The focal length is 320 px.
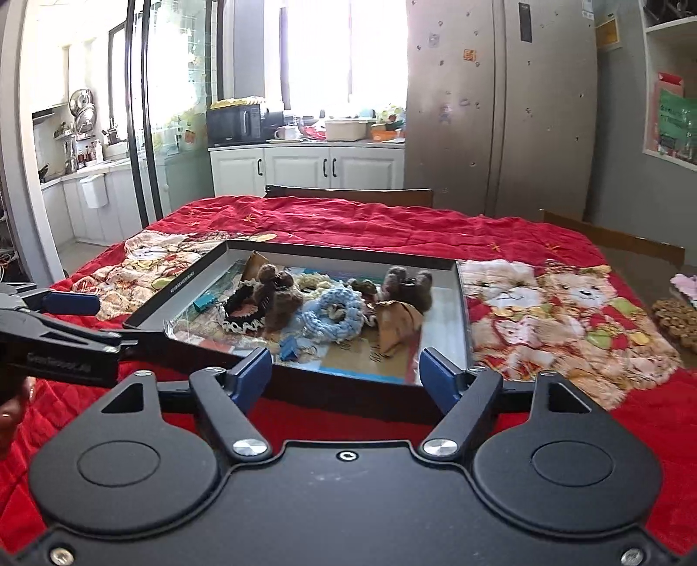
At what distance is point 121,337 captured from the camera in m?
0.147

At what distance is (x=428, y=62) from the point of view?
1141 millimetres

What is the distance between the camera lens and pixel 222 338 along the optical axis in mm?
302

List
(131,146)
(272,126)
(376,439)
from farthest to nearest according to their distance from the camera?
(272,126) > (131,146) > (376,439)

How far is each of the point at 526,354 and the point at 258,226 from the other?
1.624ft

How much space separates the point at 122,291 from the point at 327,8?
2379 mm

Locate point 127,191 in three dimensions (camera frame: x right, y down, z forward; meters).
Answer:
(-1.760, -0.667, 2.113)

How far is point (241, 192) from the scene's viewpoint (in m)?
2.086

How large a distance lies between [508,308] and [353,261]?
200 mm

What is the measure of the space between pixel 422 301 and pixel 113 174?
2.847 m

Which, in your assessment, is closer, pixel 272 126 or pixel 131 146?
pixel 131 146

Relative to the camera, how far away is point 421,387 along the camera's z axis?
0.197 m

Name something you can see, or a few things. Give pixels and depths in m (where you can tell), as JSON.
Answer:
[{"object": "brown woven mat", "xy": [677, 319]}, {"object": "red bear-print quilt", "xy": [566, 304], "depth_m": 0.346}, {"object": "shallow black box", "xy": [174, 287], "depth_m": 0.341}, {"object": "black lace-edged scrunchie", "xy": [243, 311]}, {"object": "light blue scrunchie", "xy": [333, 311], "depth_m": 0.326}]

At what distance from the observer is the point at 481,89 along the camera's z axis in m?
1.136

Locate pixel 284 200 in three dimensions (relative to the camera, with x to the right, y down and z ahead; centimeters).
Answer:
(-14.0, -16.7, 70.7)

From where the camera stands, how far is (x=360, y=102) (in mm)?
2022

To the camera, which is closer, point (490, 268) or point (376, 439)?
point (376, 439)

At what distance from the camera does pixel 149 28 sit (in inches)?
47.78
